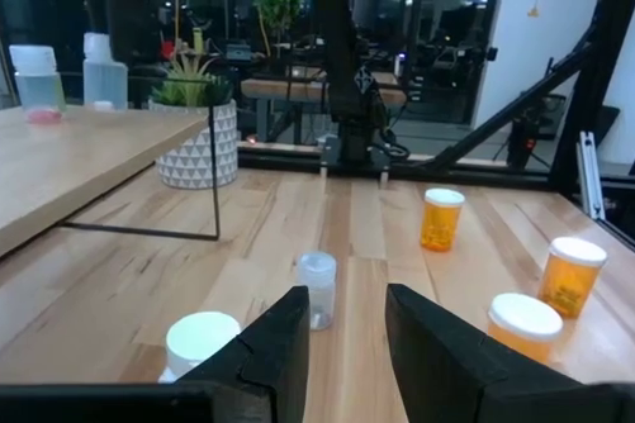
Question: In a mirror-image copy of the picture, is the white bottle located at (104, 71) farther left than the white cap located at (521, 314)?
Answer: No.

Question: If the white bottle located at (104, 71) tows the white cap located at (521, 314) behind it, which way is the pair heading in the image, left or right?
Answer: Left.

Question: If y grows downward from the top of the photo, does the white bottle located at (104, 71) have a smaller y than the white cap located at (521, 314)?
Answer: Yes.

